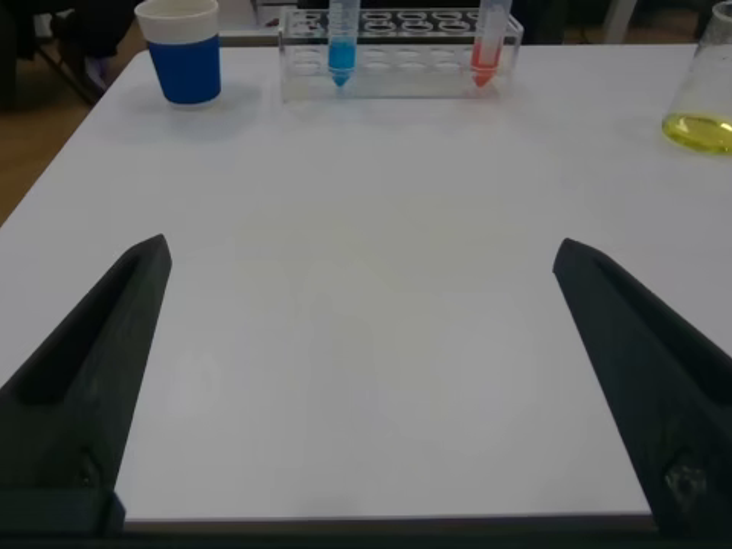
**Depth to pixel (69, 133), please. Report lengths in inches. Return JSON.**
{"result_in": 74.0}

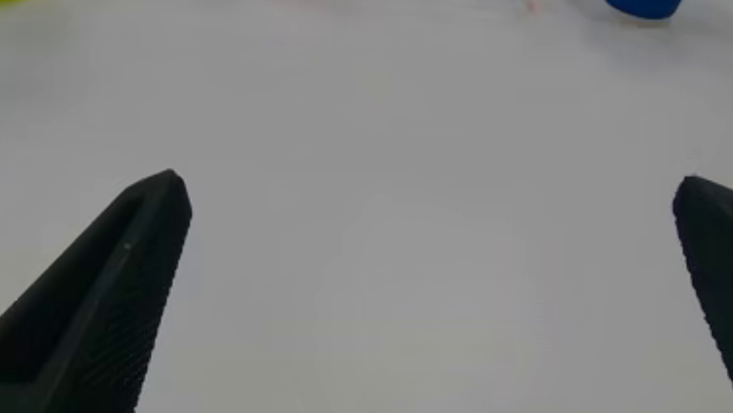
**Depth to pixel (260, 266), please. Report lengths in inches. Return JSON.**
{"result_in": 11.2}

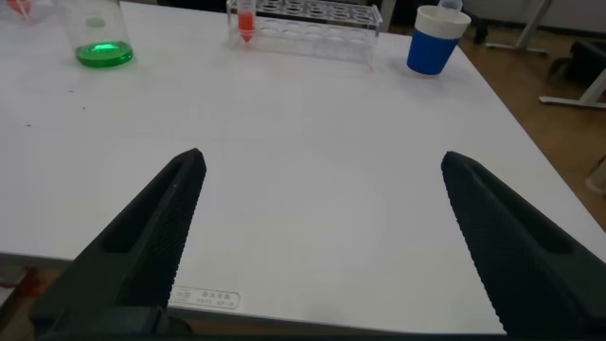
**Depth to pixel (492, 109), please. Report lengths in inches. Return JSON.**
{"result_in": 17.5}

